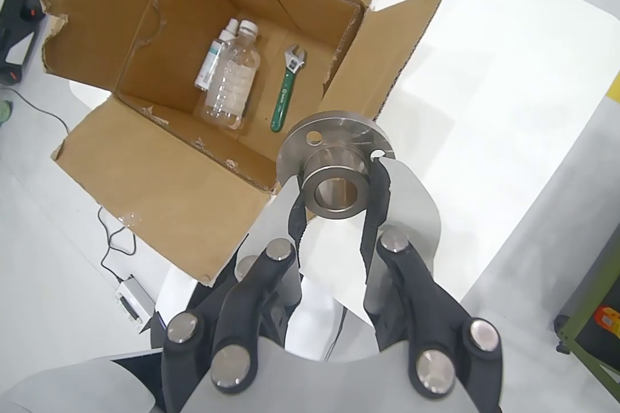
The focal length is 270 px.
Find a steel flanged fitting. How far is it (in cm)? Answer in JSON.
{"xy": [338, 192], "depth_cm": 13.7}
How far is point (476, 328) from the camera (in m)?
0.07
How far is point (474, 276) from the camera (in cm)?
40.9
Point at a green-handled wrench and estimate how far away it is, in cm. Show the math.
Location: (295, 55)
Opposite edges: (279, 130), (297, 44)
Size in pixels = √((297 - 279)² + (130 - 44)²) = 88 px
True size ≈ 15.4 cm
Distance from the camera = focal length · true size / size in pixels = 270 · 15.4 / 88 = 47.2 cm
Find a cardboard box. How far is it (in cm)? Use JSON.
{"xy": [139, 7], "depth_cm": 35.3}
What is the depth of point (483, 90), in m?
0.40
